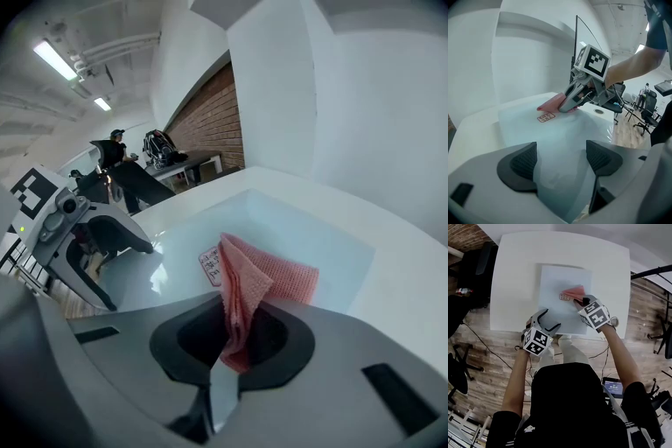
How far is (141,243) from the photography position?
168 mm

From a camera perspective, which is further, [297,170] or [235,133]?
[235,133]

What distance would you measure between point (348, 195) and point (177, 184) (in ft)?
10.99

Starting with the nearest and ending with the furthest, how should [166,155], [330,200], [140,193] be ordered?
[330,200], [140,193], [166,155]

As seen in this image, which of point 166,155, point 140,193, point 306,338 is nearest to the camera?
point 306,338

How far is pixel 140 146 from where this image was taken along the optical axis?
401.8 centimetres

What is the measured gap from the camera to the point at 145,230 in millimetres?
352

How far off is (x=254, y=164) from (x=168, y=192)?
27.28 inches

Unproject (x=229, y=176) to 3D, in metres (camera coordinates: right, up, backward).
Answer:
(0.021, 0.202, -0.542)

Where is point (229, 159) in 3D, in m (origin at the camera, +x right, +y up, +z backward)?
(0.043, 0.608, -1.179)

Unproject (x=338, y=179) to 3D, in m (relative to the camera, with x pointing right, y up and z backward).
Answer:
(0.427, 0.172, -0.378)

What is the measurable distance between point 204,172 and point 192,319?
1.74m

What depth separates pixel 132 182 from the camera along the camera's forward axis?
0.67m

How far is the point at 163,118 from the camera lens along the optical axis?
7.970 feet

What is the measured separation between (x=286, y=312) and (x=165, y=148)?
162.8 centimetres

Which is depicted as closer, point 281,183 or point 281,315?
point 281,315

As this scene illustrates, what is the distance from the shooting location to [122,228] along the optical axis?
0.531 feet

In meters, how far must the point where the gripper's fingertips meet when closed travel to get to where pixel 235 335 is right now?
0.04

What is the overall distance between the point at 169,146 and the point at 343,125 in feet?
4.95

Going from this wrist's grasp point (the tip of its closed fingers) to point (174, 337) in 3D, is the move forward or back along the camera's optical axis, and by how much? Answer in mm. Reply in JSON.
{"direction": "back", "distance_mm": 57}

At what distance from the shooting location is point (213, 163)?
4.350 ft

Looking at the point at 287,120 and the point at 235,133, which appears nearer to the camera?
the point at 287,120

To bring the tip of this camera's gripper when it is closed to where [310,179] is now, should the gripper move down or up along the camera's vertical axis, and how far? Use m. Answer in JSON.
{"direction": "up", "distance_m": 0.211}

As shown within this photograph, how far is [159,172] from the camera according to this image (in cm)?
112.1

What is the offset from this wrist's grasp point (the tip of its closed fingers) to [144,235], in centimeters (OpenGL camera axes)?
(-12.1, 3.9, -7.3)

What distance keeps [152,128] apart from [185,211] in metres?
5.42

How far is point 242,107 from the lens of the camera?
494 millimetres
